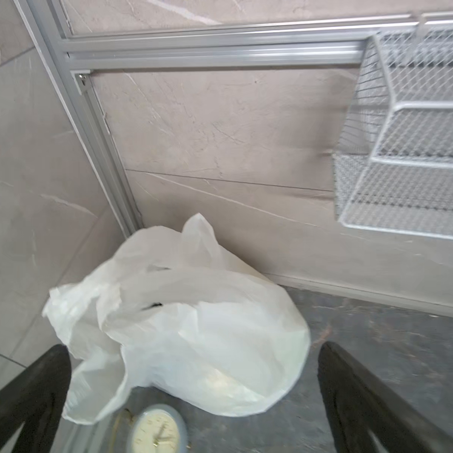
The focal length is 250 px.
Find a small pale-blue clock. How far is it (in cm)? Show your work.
Position in the image: (157, 431)
Edge pixels: (131, 428), (186, 428)
Size in the image = 186 - 131 = 55 px
Actual size ≈ 7.8 cm
Distance from the camera = focal length × actual size / size in the image = 250 × 7.8 / 55 = 35.5 cm
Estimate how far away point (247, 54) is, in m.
0.278
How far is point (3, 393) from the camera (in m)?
0.066
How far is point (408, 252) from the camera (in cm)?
41.9
